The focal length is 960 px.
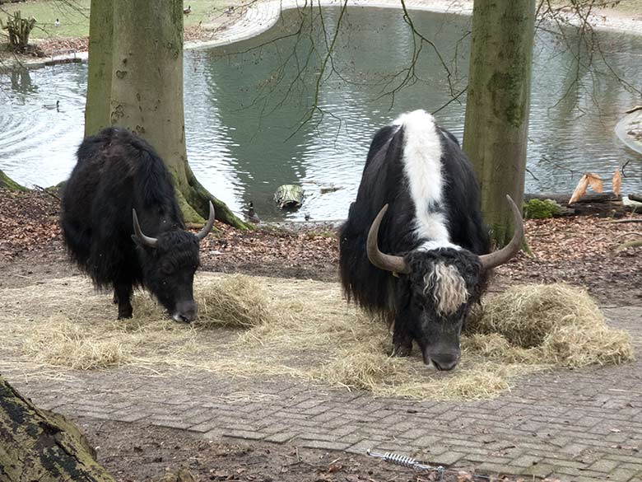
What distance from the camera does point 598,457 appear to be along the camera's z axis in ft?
18.1

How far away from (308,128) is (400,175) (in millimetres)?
19919

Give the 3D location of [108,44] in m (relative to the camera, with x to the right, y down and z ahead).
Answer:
(-3.59, -3.31, 16.28)

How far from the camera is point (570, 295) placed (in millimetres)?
8539

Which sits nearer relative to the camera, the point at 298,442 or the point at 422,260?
the point at 298,442

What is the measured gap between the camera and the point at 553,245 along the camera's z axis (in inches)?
538

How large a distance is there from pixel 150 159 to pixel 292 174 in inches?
523

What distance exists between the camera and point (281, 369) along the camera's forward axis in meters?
7.57

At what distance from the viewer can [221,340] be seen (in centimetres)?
862

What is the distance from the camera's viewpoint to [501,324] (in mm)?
8383

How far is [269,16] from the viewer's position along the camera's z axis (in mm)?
46812

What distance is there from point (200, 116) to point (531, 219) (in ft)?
47.2

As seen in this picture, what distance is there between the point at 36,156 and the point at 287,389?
1891 cm

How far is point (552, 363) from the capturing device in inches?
300

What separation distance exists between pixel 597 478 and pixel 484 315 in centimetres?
342

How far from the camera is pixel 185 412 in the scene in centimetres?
647

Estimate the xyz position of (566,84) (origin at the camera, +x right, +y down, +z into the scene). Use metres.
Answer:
(7.70, -4.90, 30.25)

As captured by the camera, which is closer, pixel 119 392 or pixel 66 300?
pixel 119 392

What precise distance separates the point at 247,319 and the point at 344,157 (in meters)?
15.3

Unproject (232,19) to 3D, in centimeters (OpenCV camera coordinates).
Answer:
(-420, -1050, 4578)

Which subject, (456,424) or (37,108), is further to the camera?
(37,108)

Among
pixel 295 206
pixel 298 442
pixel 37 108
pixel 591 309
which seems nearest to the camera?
pixel 298 442

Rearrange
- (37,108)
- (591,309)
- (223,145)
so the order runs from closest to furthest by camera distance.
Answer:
(591,309) → (223,145) → (37,108)
